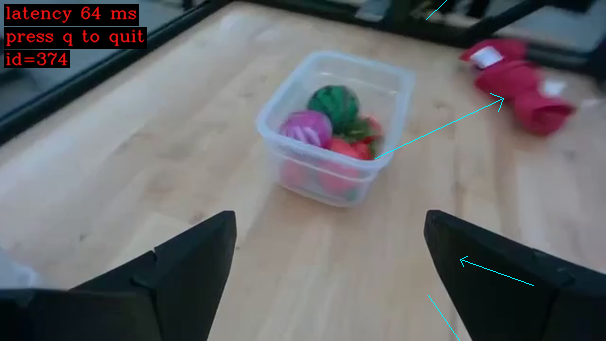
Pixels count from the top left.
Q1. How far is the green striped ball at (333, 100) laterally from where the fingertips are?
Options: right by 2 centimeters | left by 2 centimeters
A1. right by 2 centimeters

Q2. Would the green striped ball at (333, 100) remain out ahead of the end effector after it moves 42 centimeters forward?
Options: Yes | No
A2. No

